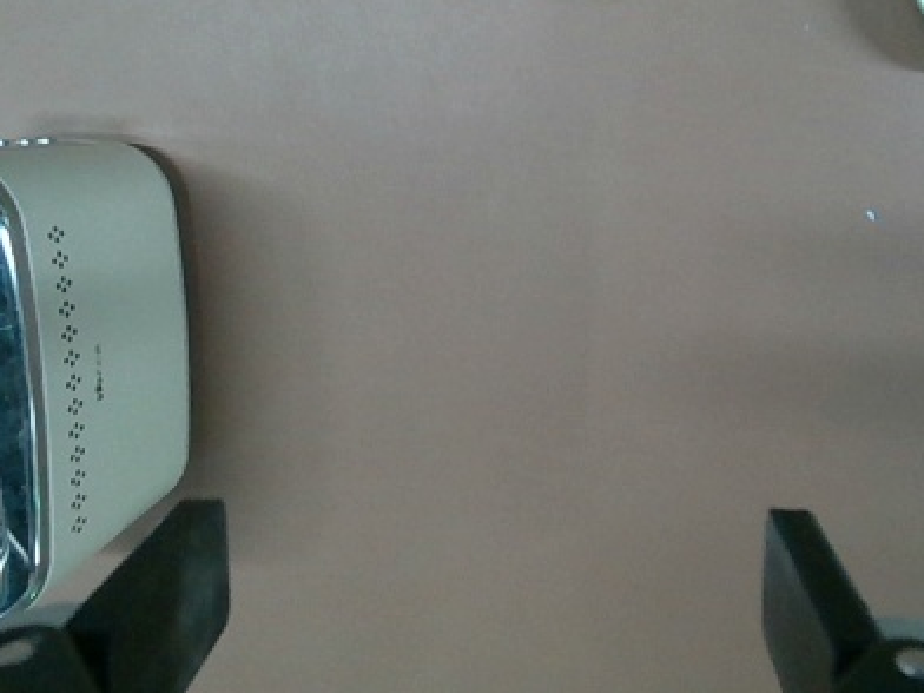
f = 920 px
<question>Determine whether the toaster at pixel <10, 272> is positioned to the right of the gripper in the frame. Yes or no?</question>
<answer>No</answer>
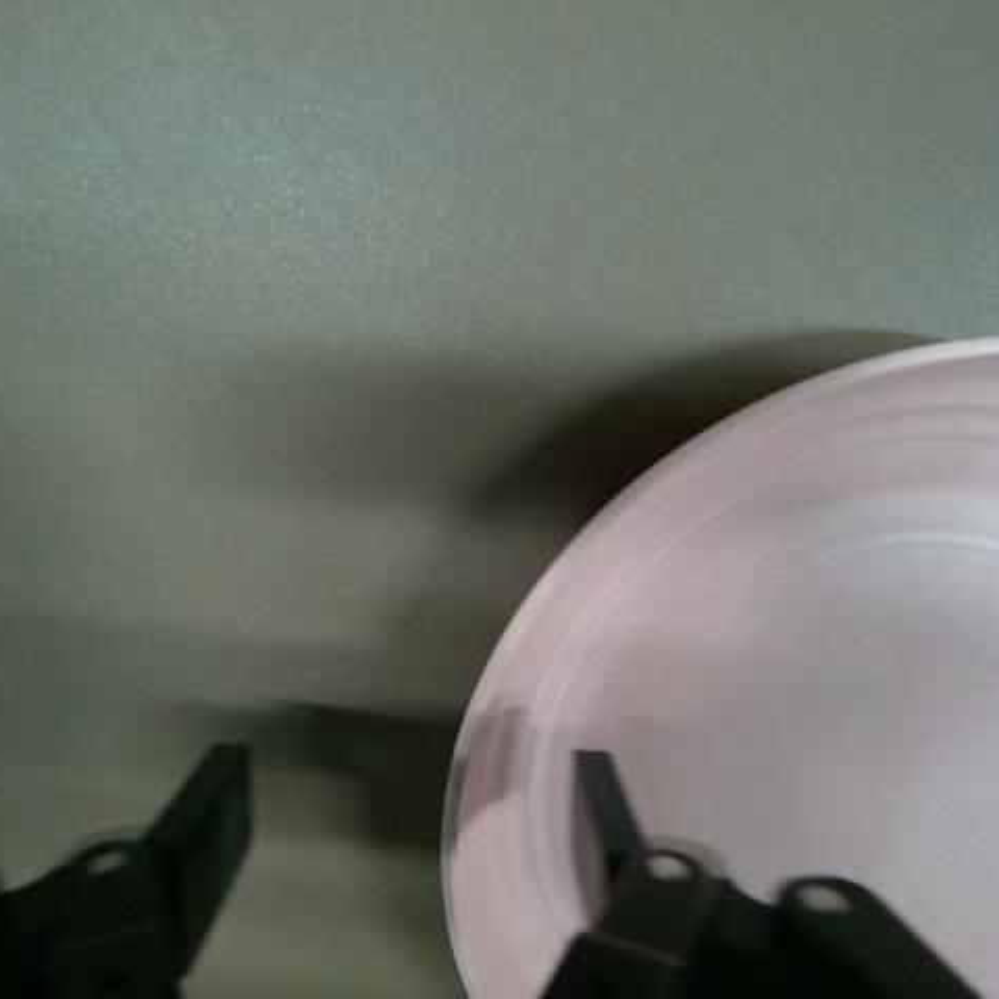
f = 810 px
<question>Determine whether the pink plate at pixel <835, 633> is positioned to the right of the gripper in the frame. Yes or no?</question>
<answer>Yes</answer>
